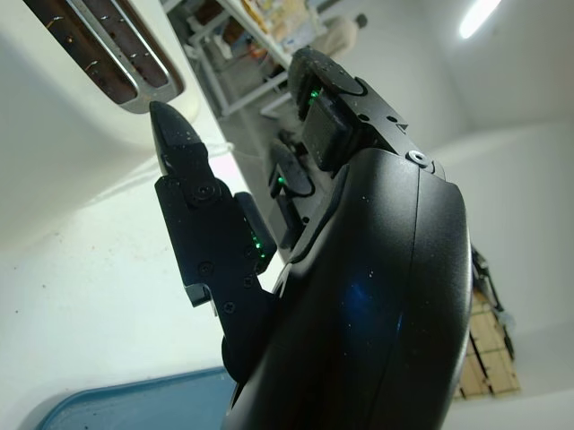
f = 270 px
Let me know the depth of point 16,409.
0.16 m
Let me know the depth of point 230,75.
2.67 m
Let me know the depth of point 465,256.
0.07 m
